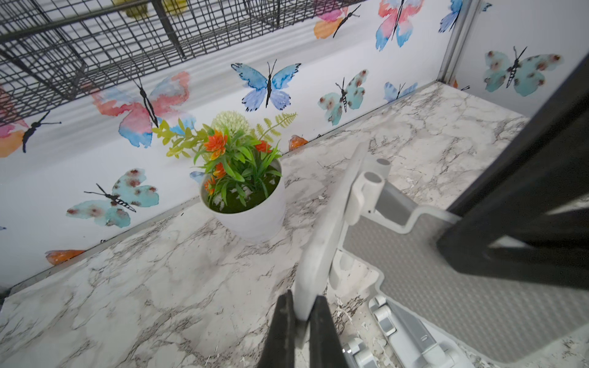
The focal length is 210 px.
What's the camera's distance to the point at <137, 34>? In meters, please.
0.289

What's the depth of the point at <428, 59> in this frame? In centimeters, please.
59.6

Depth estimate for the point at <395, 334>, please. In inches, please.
10.2

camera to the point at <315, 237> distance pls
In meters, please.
0.088

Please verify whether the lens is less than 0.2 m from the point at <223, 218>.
No.

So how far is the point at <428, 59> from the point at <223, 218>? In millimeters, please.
689

